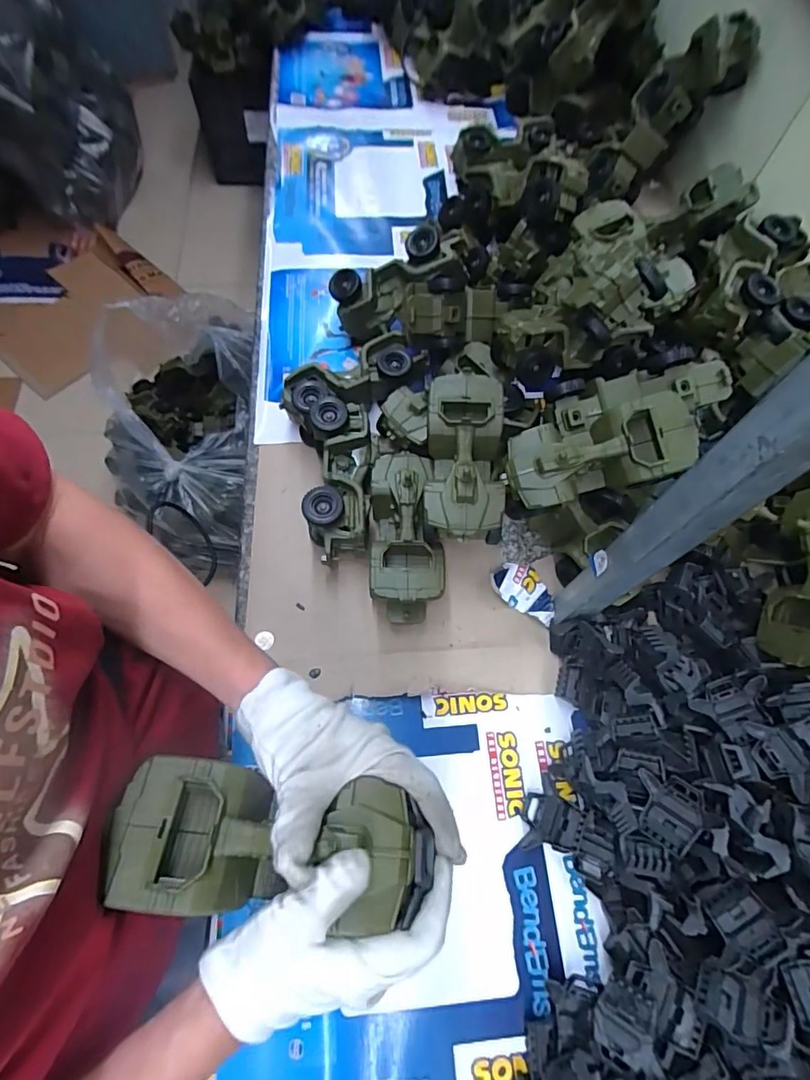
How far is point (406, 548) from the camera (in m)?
0.53
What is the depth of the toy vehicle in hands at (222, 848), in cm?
30.0
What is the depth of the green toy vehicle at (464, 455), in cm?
53.4
